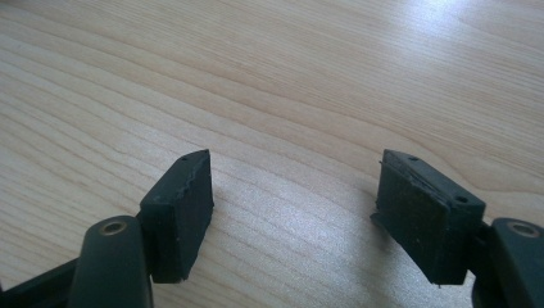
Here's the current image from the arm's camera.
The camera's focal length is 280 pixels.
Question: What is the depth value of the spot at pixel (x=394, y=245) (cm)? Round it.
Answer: I'd estimate 10 cm.

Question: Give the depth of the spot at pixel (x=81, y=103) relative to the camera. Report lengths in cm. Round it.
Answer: 13 cm.

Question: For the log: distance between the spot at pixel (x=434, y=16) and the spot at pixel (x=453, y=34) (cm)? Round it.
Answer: About 2 cm.

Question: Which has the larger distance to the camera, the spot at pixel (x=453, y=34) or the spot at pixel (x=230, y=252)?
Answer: I'd go with the spot at pixel (x=453, y=34).

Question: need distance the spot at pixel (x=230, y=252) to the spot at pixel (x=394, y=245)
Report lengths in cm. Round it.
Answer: Best guess: 6 cm.

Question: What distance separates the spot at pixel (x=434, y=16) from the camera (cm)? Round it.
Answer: It's about 17 cm away.

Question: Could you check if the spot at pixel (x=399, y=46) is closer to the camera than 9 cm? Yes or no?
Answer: no

